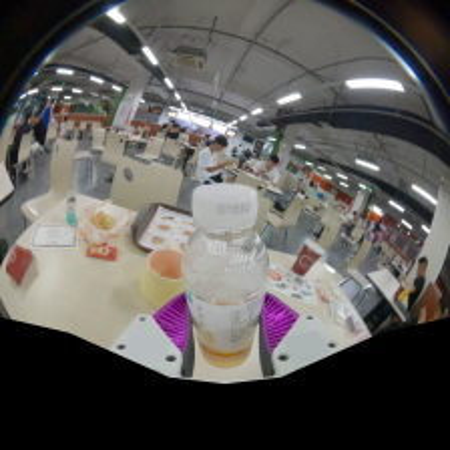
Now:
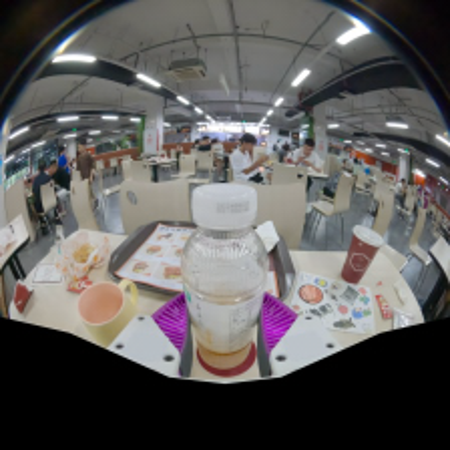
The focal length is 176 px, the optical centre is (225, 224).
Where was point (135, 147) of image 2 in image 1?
[107, 116]
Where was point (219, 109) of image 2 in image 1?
[197, 101]
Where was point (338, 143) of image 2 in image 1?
[298, 163]
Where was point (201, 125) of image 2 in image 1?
[173, 110]
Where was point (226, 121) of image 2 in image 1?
[197, 113]
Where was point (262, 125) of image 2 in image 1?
[230, 126]
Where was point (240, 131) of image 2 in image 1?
[207, 126]
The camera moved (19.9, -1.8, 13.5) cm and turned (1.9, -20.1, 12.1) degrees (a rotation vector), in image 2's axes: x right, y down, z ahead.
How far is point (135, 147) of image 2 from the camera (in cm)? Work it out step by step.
In image 1: (107, 116)
Lens distortion: too large to triangulate
Depth ≈ 637.9 cm
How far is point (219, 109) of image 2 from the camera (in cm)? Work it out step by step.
In image 1: (197, 101)
Lens distortion: too large to triangulate
Depth ≈ 659.1 cm
